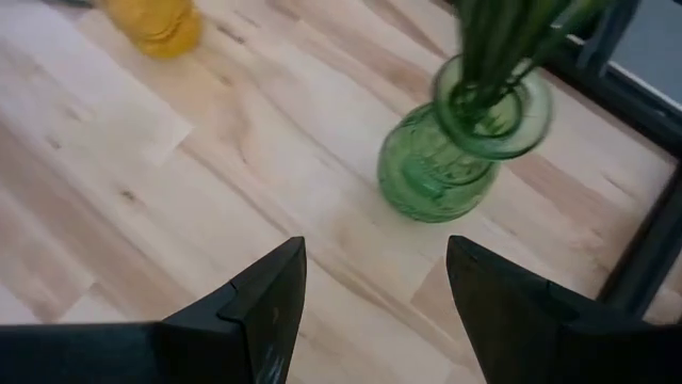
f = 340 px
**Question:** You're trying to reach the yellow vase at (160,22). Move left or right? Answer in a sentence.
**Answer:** From the hand's current position, the yellow vase at (160,22) is to the left.

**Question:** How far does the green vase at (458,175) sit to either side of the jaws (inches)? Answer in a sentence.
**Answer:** The off-center distance of the green vase at (458,175) from the gripper centerline is 1.8 inches to the right.

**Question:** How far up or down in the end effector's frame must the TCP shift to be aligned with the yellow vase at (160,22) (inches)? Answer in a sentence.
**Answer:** The up/down offset of the yellow vase at (160,22) from the tool axis, in the tool frame, is 3.4 inches up.

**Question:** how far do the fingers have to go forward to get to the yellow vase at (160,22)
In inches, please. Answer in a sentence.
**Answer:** Along where the gripper points, the separation between its tips and the yellow vase at (160,22) is 7.2 inches.

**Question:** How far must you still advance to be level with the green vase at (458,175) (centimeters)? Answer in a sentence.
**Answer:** Along the gripper's pointing direction, the green vase at (458,175) lies ahead of the fingertips by 6.9 centimeters.

